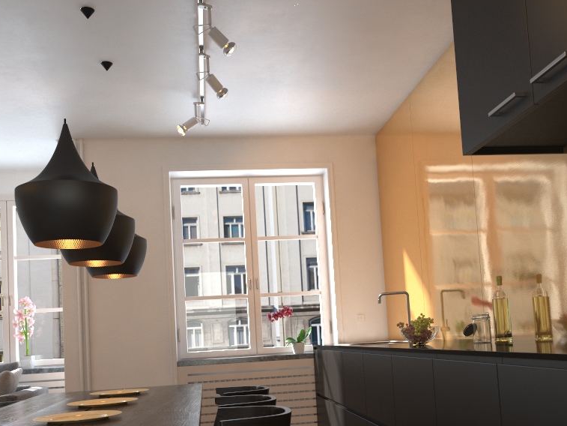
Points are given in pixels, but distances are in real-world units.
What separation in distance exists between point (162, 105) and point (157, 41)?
1.10m

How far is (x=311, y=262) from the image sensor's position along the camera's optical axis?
2137 inches

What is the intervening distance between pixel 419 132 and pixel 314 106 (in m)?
0.89

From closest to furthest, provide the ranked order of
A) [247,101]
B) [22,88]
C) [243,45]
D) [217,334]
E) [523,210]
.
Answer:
[523,210] → [243,45] → [22,88] → [247,101] → [217,334]

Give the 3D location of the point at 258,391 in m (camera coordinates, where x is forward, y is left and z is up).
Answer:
(3.83, 0.15, -1.05)

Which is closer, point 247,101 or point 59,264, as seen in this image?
point 247,101

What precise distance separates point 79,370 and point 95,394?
1.81m

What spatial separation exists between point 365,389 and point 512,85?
2.10m

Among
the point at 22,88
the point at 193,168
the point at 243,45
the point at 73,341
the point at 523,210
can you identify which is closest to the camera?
the point at 523,210

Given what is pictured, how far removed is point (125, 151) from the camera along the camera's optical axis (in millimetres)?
5973

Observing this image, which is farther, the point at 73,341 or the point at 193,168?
the point at 193,168

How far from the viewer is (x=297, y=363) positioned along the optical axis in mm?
5781

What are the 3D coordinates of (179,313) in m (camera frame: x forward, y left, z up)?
(5.98, 0.95, -0.92)

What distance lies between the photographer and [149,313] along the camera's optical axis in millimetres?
5727

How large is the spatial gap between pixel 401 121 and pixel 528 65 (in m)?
3.08

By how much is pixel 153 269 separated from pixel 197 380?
1.04 metres

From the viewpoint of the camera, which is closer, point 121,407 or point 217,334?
point 121,407

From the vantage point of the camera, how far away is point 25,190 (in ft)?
8.77

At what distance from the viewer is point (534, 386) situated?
186 centimetres

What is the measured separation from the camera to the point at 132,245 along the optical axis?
407cm

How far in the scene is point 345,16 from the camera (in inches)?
155

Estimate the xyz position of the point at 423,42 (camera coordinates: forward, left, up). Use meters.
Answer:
(4.34, -0.89, 1.08)

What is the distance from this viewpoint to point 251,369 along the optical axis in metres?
5.73
